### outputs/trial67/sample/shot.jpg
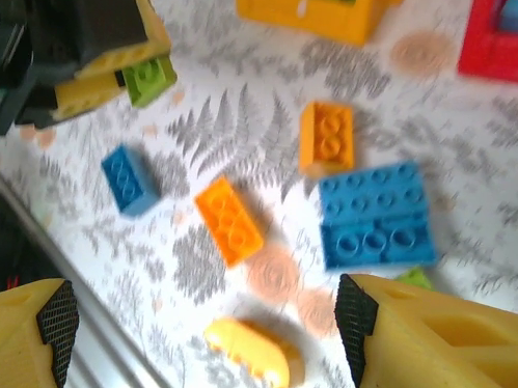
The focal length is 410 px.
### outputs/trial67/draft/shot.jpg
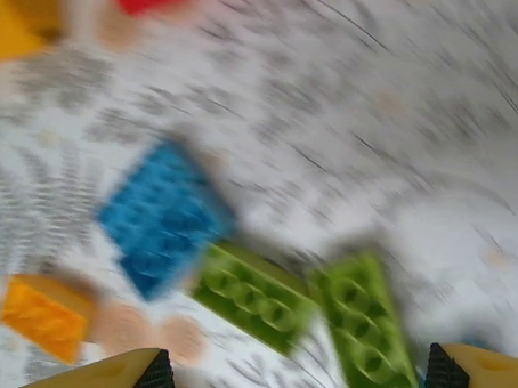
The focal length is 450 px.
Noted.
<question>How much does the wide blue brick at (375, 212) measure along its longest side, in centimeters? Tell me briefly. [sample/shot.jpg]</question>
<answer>6.2 centimetres.</answer>
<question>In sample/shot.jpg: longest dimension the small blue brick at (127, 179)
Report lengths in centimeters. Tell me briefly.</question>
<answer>Roughly 6.8 centimetres.</answer>
